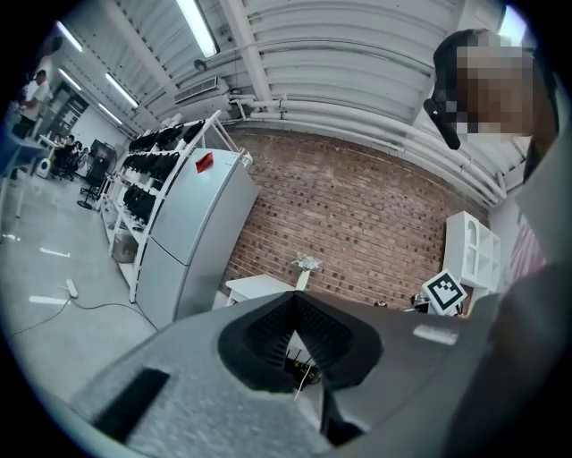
**Question:** How far into the scene is the spot at pixel <283, 165>, counting from the camera, in mm?
**Answer:** 1554 millimetres

**Question:** Does the spot at pixel <347, 252> sit beyond the 2000 millimetres mark from the camera? Write 1 for yes and 0 for no.
**Answer:** 0

**Question:** Taking 3000 millimetres as the threshold, is the spot at pixel <260, 168> beyond it from the camera? Write 1 for yes and 0 for no.
**Answer:** 0

**Question:** What's the depth of the spot at pixel <239, 154> in this frame, in mm?
**Answer:** 888 millimetres

**Question:** Taking 3300 millimetres as the threshold, is the spot at pixel <375, 174> beyond it from the camera? Write 1 for yes and 0 for no.
**Answer:** 0

**Question:** quick q: the spot at pixel <391, 263> farther from cam than the spot at pixel <300, 332>? Write 1 for yes and 0 for no.
**Answer:** 1

